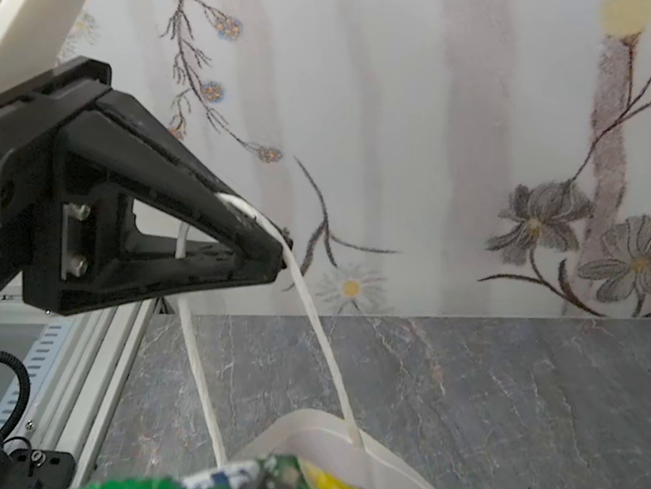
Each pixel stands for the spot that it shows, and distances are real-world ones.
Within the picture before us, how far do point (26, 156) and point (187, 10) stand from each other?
1.221 feet

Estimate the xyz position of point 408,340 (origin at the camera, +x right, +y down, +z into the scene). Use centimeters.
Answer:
(7.9, 8.9, 60.5)

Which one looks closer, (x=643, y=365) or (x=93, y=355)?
(x=643, y=365)

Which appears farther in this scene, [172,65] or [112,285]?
[172,65]

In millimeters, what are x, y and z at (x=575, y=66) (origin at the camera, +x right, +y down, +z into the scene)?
(203, -142, 503)

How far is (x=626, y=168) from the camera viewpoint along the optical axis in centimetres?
56.0

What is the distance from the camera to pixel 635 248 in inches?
24.07

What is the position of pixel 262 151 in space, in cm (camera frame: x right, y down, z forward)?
(-6.6, -9.0, 56.6)

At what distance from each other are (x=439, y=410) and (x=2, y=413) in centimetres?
44.2

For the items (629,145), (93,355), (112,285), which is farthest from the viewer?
(93,355)

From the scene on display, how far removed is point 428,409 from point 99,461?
1.022ft

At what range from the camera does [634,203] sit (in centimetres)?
58.2

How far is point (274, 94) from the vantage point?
1.732ft

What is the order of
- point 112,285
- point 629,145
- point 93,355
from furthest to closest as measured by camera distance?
point 93,355 > point 629,145 > point 112,285

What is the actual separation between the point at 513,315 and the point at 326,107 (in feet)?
1.023

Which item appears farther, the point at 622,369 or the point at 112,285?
the point at 622,369

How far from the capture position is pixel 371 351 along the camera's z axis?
1.964ft

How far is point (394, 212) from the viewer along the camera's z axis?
23.74 inches

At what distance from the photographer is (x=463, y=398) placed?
55.5 centimetres

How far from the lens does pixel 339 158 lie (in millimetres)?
567

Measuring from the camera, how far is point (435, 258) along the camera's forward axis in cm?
63.5

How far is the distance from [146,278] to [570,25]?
425 mm
